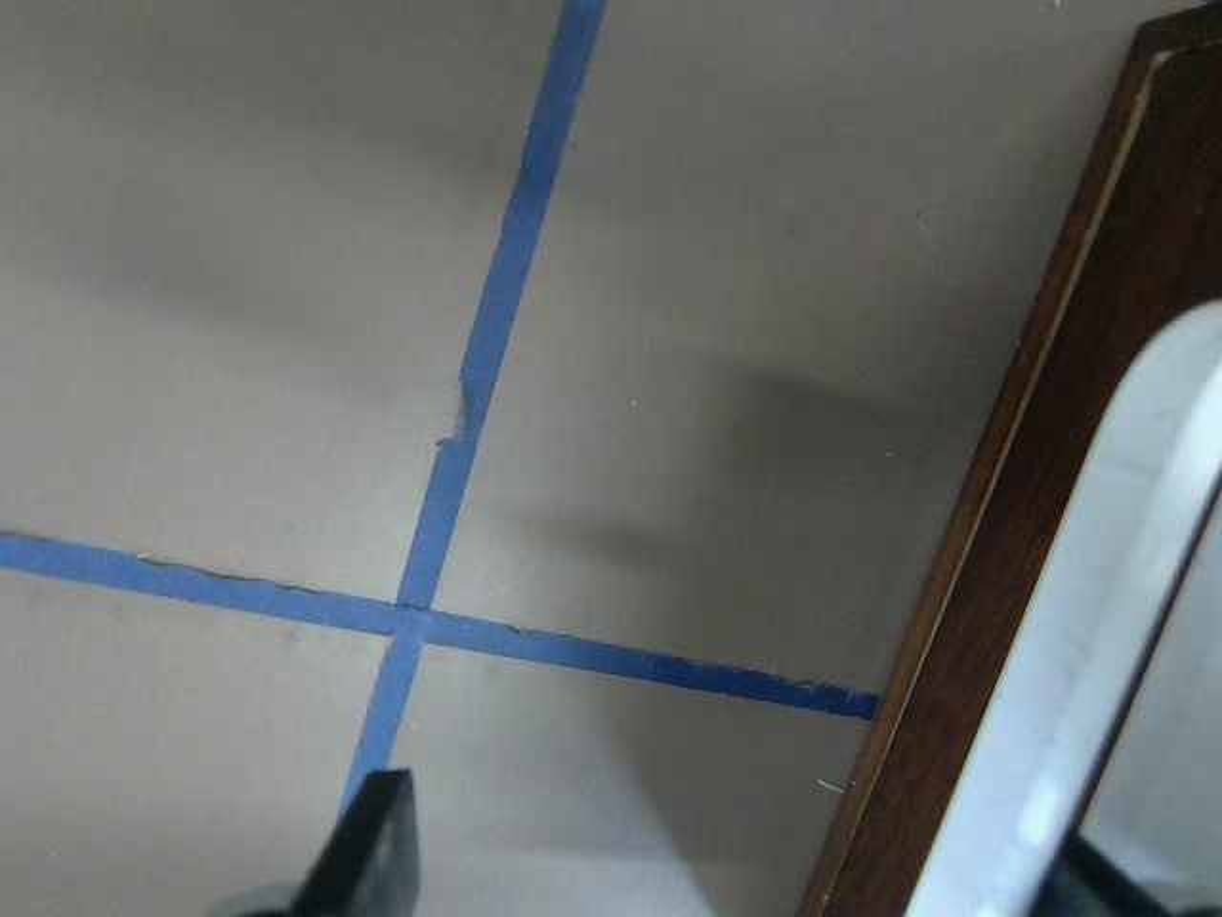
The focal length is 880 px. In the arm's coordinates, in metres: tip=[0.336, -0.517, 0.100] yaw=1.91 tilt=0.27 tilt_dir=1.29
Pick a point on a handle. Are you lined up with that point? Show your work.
Handle: pixel (1091, 652)
Going straight down, the gripper lands at: (576, 573)
Offset right in the image ≈ 0.098 m
Offset up in the image ≈ 0.006 m (as if seen from straight overhead; perspective puts the point's pixel below the landing spot)
Image right, in the arm's axes = (cos(yaw), sin(yaw)) = (cos(1.91), sin(1.91)) = (-0.333, 0.943)
Image up, in the arm's axes = (-sin(yaw), cos(yaw)) = (-0.943, -0.333)
Move = offset right * image right + offset up * image up = 0.098 * (-0.333, 0.943) + 0.006 * (-0.943, -0.333) = (-0.038, 0.090) m
New position = tip + move = (0.336, -0.517) + (-0.038, 0.090) = (0.298, -0.427) m
Length of the move = sqrt((-0.038)^2 + 0.090^2) = 0.098 m
Lined up (within 0.02 m)? 0.098 >= 0.02, so no
